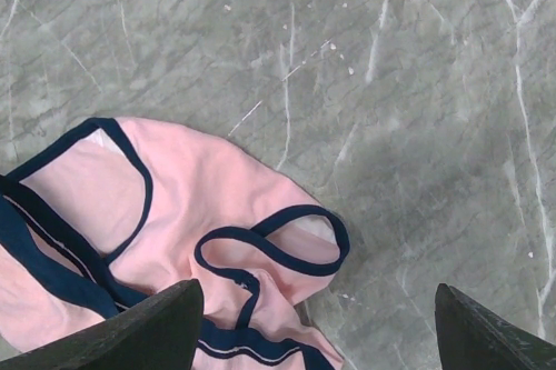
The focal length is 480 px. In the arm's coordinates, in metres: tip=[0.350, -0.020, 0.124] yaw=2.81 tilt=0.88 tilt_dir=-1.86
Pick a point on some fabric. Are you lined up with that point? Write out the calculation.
Fabric: pixel (139, 209)
Going straight down, the gripper lands at: (334, 270)
Offset right in the picture ≈ -0.107 m
Offset up in the picture ≈ 0.030 m
Picture right, in the arm's axes = (cos(yaw), sin(yaw)) = (cos(2.81), sin(2.81)) = (-0.946, 0.326)
Picture up, in the arm's axes = (-sin(yaw), cos(yaw)) = (-0.326, -0.946)
Move = offset right × picture right + offset up × picture up = -0.107 × (-0.946, 0.326) + 0.030 × (-0.326, -0.946) = (0.091, -0.063) m
Goal = tip + move = (0.350, -0.020) + (0.091, -0.063) = (0.441, -0.083) m
Distance to move = √(0.091² + (-0.063)²) = 0.111 m
Lined up (within 0.02 m)? 0.111 ≥ 0.02, so no
